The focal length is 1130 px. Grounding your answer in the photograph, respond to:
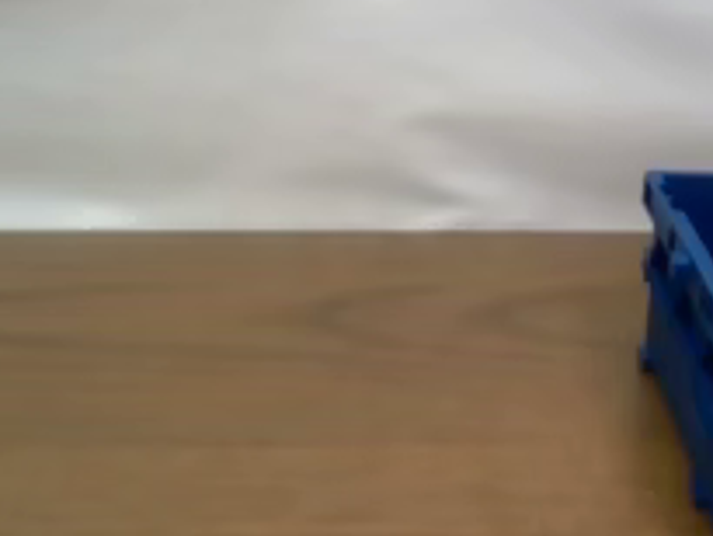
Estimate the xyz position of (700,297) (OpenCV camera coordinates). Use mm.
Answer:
(120, 10, 381)

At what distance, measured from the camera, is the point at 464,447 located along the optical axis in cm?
43.3

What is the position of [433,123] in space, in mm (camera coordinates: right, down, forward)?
(41, -73, 588)

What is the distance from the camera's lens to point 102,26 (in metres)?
0.580

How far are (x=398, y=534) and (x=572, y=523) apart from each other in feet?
0.202

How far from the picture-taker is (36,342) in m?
0.515

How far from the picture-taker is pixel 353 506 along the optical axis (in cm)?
40.2

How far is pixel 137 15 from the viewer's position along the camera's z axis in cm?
57.6

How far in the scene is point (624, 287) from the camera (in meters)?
0.555

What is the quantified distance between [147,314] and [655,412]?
237 mm

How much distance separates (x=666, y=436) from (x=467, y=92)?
0.730ft

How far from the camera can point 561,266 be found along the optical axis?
0.577 meters

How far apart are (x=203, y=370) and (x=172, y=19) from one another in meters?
0.184

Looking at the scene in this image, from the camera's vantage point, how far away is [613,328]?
517 mm

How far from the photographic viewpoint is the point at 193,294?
555 mm

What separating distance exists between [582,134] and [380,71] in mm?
108

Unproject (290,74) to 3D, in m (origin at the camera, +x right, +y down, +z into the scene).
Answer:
(-0.030, -0.094, 0.583)

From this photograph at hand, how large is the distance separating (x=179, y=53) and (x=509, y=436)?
26.5cm
